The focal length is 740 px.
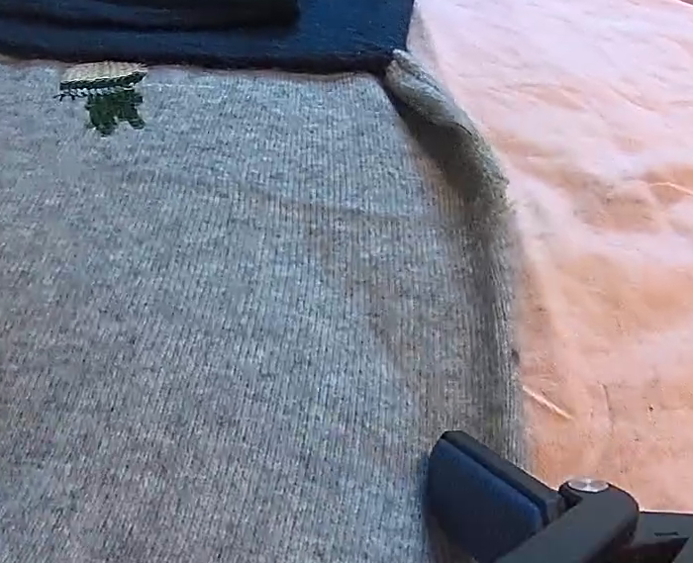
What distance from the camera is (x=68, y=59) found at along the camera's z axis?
10.75 inches

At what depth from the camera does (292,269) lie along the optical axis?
0.19 metres

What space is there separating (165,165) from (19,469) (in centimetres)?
11.3

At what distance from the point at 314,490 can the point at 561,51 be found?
264 mm

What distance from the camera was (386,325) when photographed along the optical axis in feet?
0.58

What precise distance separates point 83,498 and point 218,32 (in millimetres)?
221

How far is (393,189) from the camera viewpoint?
219 millimetres

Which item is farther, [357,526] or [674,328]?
[674,328]

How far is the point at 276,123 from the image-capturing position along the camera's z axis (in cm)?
24.3

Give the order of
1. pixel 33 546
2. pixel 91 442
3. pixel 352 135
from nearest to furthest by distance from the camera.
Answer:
pixel 33 546
pixel 91 442
pixel 352 135

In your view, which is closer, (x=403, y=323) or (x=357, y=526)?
(x=357, y=526)

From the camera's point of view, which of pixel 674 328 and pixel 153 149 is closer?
pixel 674 328

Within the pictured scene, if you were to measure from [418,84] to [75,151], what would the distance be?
12.1 cm

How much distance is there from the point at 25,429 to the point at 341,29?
21.8cm

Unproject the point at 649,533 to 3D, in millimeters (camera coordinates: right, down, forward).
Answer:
(41, 32, 88)

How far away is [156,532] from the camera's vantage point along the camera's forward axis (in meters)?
0.12

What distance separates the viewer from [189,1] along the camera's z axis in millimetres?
305

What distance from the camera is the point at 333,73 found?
0.28 metres

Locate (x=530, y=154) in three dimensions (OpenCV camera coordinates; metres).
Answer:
(0.064, -0.043, 0.247)

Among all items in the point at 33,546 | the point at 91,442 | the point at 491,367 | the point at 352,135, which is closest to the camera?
the point at 33,546

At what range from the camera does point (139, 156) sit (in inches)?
8.60

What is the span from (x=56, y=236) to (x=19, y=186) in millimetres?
29

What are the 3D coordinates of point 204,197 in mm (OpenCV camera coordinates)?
(-40, -24, 206)
